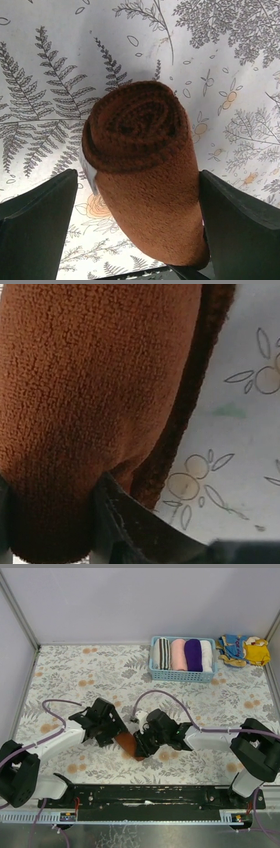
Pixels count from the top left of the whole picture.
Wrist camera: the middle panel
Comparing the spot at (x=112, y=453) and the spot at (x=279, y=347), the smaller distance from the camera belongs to the spot at (x=112, y=453).
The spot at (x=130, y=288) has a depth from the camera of 4 inches.
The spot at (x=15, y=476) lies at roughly 4 inches from the camera.
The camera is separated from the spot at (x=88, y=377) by 4 inches.
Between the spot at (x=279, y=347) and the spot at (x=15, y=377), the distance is 4 inches.
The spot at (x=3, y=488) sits 4 inches from the camera.
